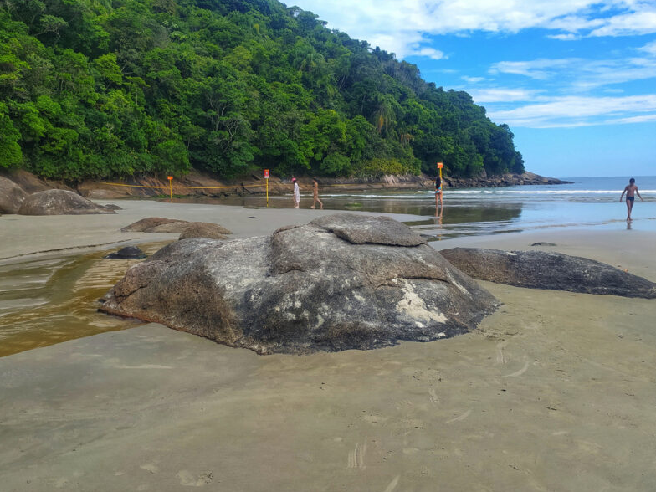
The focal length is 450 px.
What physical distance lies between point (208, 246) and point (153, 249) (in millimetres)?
5052

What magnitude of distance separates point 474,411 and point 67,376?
2.73 meters

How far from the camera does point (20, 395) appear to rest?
2.86 metres

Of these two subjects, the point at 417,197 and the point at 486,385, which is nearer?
the point at 486,385

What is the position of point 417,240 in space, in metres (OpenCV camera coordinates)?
(0.96, -0.06, 4.89)

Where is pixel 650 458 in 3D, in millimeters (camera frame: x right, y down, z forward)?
(1546, 1021, 2156)

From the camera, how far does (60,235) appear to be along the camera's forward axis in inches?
423

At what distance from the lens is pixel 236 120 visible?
169 ft

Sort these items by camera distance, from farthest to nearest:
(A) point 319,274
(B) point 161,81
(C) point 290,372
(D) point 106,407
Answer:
(B) point 161,81, (A) point 319,274, (C) point 290,372, (D) point 106,407

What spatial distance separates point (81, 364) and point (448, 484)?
2742 millimetres

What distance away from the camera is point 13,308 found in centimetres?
491

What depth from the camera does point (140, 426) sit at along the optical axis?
252cm

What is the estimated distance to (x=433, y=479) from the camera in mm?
2016

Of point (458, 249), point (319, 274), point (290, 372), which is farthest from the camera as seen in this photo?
point (458, 249)

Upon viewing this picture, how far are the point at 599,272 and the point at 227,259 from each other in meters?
4.51

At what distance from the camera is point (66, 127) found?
33421 millimetres

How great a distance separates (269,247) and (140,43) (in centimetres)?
5121

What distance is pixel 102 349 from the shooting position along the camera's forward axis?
366 centimetres

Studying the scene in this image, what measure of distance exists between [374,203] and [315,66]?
182 feet

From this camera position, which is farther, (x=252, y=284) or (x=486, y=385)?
(x=252, y=284)

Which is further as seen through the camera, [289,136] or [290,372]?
[289,136]

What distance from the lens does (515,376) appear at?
10.3ft

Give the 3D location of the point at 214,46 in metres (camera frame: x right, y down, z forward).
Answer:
(-15.94, -28.01, 64.75)
